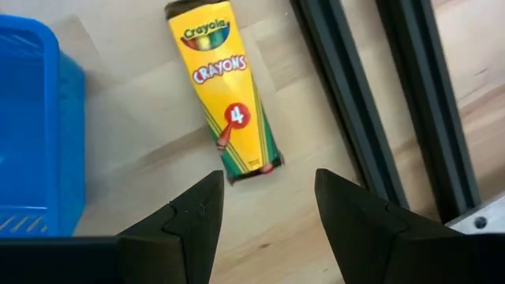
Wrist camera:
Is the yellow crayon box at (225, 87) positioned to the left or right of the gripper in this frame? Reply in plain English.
I'm going with left.

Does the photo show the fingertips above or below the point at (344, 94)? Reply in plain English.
In the photo, the fingertips are below the point at (344, 94).

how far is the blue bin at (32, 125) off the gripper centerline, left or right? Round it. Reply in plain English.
6 in to the left to line up with the blue bin.

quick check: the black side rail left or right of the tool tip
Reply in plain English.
Confirmed: right.

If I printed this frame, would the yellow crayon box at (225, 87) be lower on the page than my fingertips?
No.

